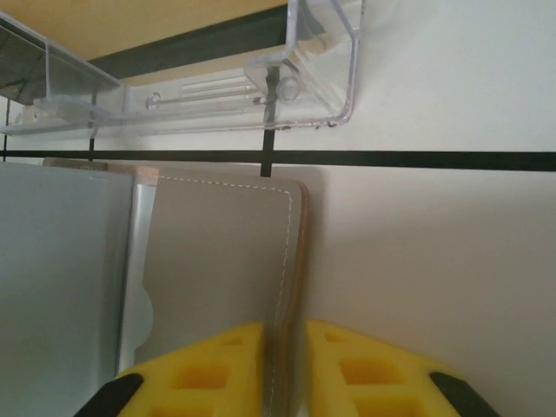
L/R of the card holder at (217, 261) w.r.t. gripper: Left
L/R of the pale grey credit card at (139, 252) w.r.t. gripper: Left
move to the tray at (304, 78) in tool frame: Right by 0.005 m, then up by 0.063 m, then forward by 0.036 m
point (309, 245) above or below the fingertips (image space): Above
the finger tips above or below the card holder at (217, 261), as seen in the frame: Below
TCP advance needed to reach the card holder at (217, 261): 0.017 m
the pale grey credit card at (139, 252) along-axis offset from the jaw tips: 0.039 m
